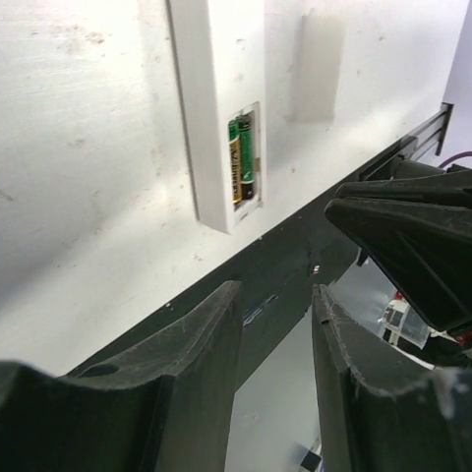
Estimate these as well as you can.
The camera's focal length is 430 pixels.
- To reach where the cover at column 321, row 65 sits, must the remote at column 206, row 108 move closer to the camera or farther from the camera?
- farther
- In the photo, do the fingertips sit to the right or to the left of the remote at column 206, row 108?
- right
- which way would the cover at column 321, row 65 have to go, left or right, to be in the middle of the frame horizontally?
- left
